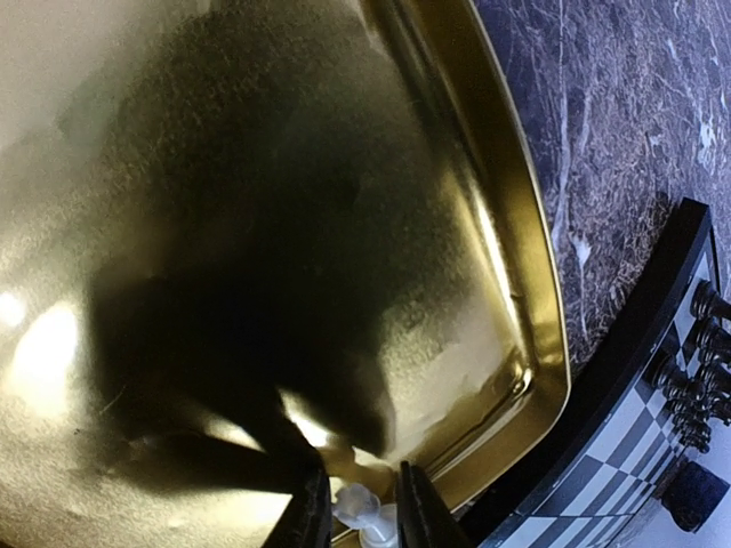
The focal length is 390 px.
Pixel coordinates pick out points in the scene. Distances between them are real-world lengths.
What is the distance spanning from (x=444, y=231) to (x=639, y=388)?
11.6cm

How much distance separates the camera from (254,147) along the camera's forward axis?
0.062 m

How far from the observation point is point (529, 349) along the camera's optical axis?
0.104m

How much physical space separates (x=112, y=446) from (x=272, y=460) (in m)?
0.038

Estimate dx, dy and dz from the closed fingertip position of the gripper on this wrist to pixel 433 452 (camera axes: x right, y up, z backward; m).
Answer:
(0.020, 0.002, -0.014)

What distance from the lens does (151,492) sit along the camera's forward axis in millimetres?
76

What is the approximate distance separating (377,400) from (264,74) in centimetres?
7.4

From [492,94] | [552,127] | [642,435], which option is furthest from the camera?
[642,435]

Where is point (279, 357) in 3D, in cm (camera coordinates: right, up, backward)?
(-1.5, -1.7, -7.7)

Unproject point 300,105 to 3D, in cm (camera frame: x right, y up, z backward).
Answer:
(-0.9, 2.9, -6.3)

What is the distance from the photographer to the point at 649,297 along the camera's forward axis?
118 millimetres

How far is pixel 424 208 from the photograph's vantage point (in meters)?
0.078

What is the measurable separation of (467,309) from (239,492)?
0.239ft

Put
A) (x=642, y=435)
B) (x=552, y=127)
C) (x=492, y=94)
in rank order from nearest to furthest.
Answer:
(x=492, y=94)
(x=552, y=127)
(x=642, y=435)

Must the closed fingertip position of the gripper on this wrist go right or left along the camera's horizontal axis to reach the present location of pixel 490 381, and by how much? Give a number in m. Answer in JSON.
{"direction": "right", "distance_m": 0.036}

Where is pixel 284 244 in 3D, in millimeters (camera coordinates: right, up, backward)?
(-13, 5, -70)

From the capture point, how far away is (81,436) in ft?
0.212

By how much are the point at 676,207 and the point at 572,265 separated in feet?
0.252

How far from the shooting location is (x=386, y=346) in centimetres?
8.6

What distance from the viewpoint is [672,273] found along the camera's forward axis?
0.114m

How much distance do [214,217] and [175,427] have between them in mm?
45

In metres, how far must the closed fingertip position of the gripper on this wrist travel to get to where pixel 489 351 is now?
0.048

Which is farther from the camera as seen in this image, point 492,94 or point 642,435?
point 642,435

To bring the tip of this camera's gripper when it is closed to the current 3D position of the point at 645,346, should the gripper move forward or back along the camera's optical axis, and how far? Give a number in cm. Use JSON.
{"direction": "forward", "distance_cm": 2.3}

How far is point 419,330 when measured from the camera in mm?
88

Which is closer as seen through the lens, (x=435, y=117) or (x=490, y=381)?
(x=435, y=117)
